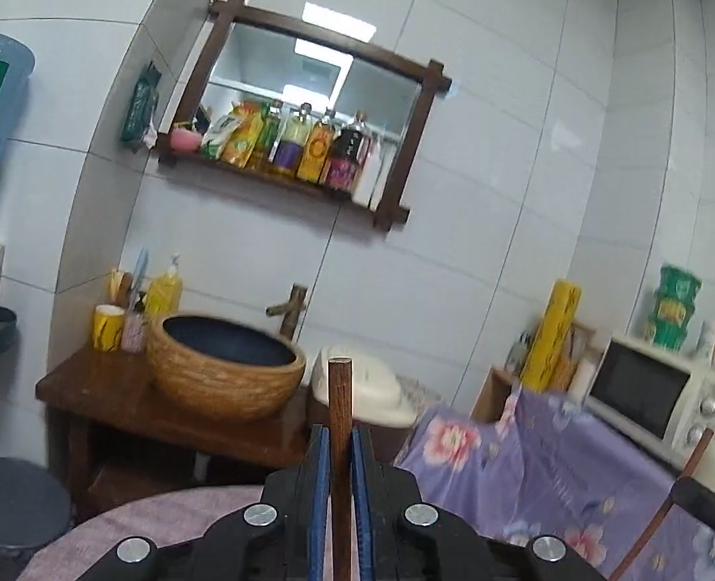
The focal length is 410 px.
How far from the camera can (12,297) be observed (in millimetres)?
652

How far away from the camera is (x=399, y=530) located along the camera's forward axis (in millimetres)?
70

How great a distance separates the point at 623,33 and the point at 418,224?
1.361 m

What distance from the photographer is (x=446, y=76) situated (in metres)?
1.146

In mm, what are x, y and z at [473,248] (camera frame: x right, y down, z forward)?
(377, -139, 1301)

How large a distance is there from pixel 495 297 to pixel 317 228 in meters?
0.639

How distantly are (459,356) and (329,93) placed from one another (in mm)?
943

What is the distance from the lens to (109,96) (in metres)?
0.650

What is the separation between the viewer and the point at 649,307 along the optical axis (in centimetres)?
104.9

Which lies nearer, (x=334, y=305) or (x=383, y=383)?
(x=383, y=383)

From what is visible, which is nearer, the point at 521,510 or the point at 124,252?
the point at 521,510

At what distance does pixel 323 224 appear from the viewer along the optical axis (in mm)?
1184

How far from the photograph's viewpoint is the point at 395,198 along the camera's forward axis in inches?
46.57

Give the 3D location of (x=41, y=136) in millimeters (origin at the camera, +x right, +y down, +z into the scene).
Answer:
(-639, -340, 619)

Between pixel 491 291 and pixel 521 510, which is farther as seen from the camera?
pixel 491 291

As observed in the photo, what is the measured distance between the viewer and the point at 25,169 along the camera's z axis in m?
0.621

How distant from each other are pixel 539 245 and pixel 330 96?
2.810 ft

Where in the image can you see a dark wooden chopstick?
(340,552)
